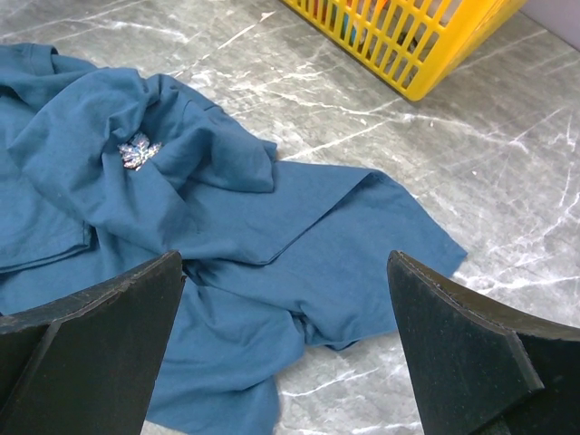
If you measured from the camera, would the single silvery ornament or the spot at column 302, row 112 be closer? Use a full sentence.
The nearer to the camera, of the single silvery ornament and the spot at column 302, row 112, is the single silvery ornament.
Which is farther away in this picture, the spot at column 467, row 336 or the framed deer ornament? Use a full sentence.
I can't answer that: there isn't a framed deer ornament in the photo.
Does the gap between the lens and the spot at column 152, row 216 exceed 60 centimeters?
no
